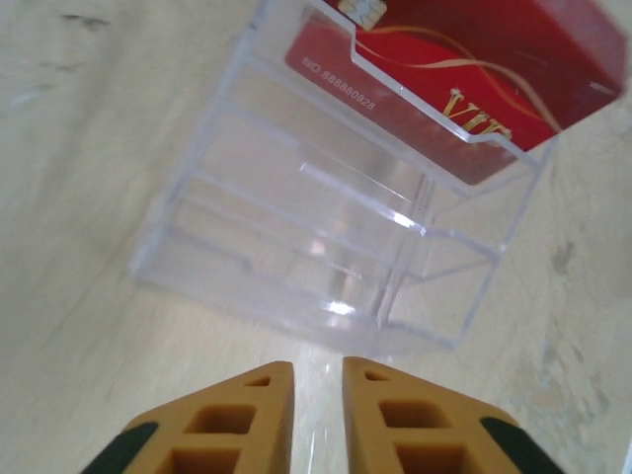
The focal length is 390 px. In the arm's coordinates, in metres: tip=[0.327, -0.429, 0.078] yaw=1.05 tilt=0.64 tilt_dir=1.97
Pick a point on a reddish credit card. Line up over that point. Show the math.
Reddish credit card: pixel (525, 96)
Going straight down, the gripper lands at: (252, 329)
Error right in the picture ≈ 0.065 m
Error up in the picture ≈ 0.077 m
Picture right, in the arm's axes = (cos(yaw), sin(yaw)) = (cos(1.05), sin(1.05)) = (0.498, 0.867)
Picture up, in the arm's axes = (-sin(yaw), cos(yaw)) = (-0.867, 0.498)
Move = error right * picture right + error up * picture up = 0.065 * (0.498, 0.867) + 0.077 * (-0.867, 0.498) = (-0.034, 0.095) m
Target = tip + move = (0.327, -0.429) + (-0.034, 0.095) = (0.293, -0.334) m
Distance to move = sqrt((-0.034)^2 + 0.095^2) = 0.101 m
Already lined up (within 0.02 m)? 0.101 >= 0.02, so no
